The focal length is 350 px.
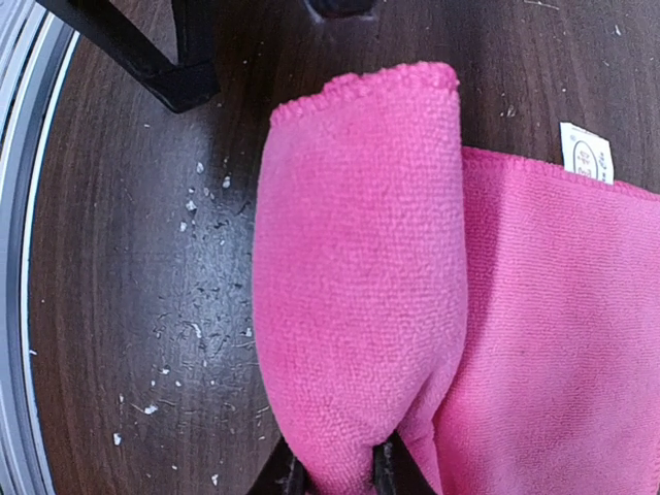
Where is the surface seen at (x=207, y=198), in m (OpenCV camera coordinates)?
(-0.048, -0.018, 0.125)

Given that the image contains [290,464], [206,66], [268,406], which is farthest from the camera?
[268,406]

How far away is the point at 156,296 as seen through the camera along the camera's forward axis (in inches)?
4.96

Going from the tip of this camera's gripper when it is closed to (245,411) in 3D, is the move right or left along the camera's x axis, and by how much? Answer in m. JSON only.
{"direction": "left", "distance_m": 0.036}

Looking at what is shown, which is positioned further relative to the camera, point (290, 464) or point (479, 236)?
point (479, 236)

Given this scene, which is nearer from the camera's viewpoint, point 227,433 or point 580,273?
point 580,273

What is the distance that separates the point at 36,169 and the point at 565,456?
279 millimetres

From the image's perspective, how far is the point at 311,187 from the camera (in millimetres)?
67

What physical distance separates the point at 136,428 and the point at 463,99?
0.195 metres

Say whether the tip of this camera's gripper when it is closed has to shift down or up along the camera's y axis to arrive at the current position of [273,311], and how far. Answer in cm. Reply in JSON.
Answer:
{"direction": "up", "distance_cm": 4.1}

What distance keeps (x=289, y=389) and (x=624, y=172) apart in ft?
0.488

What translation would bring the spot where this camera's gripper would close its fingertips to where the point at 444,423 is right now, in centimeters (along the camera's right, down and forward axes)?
(3.5, 0.5, 1.0)

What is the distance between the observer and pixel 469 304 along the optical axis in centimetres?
10.1

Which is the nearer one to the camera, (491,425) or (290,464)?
(290,464)

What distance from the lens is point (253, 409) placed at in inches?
4.76

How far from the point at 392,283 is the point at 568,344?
0.087 metres

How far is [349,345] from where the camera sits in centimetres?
6.4

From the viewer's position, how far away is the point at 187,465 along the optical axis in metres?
0.123

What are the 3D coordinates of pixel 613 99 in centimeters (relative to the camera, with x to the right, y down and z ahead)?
(12.1, -6.4, 11.0)

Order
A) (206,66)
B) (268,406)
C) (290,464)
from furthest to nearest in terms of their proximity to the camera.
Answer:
(268,406) → (206,66) → (290,464)

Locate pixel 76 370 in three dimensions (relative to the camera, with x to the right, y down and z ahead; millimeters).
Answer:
(-125, 61, 130)

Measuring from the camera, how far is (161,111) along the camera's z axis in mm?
128

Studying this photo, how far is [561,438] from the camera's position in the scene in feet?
0.322

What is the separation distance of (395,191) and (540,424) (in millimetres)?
105

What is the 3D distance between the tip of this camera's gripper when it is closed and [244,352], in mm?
48

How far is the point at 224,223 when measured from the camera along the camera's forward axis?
12.4 cm

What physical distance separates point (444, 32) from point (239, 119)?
89mm
